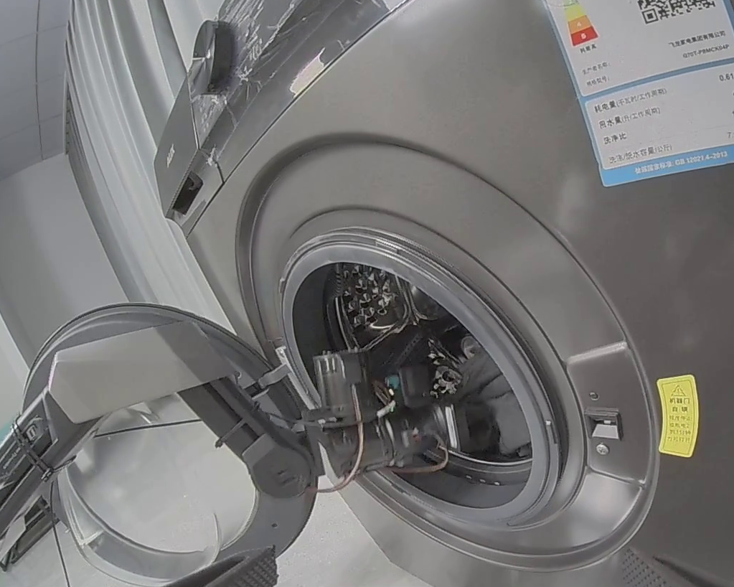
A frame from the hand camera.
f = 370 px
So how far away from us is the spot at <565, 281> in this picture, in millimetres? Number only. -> 170
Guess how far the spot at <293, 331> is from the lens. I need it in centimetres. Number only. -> 40.7
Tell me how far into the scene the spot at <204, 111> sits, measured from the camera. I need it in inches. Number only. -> 12.5
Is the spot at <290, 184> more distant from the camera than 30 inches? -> No.
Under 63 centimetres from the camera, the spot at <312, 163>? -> Yes.
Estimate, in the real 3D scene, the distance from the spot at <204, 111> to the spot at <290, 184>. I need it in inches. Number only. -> 4.5
